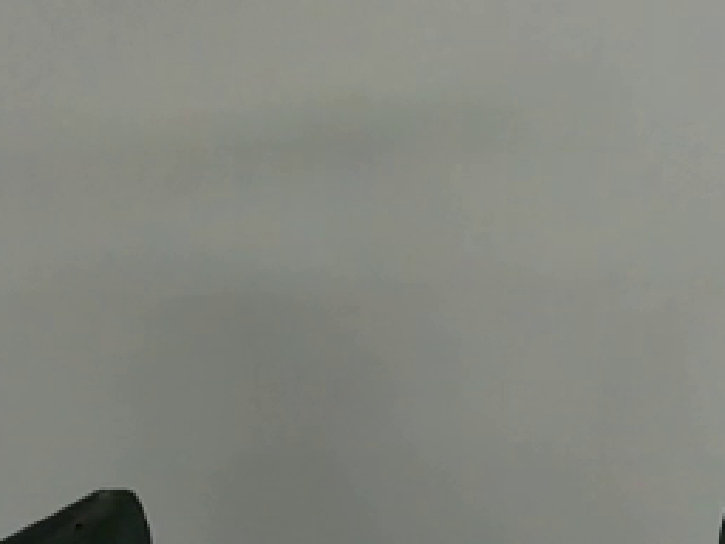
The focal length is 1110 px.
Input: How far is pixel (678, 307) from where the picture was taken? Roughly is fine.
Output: roughly 30 centimeters
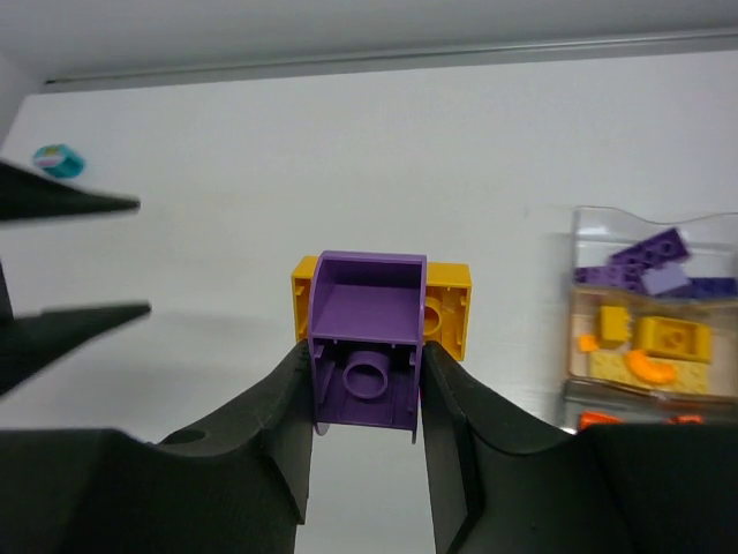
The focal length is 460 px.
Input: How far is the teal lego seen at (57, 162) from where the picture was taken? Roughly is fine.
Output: roughly 65 centimeters
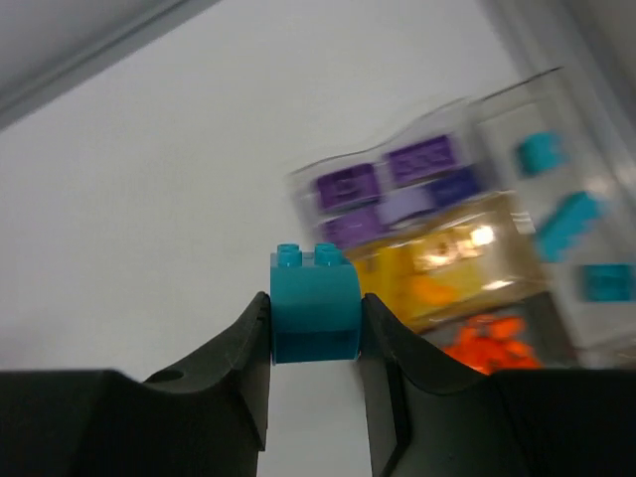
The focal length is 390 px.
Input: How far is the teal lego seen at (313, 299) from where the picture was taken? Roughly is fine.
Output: roughly 13 centimeters
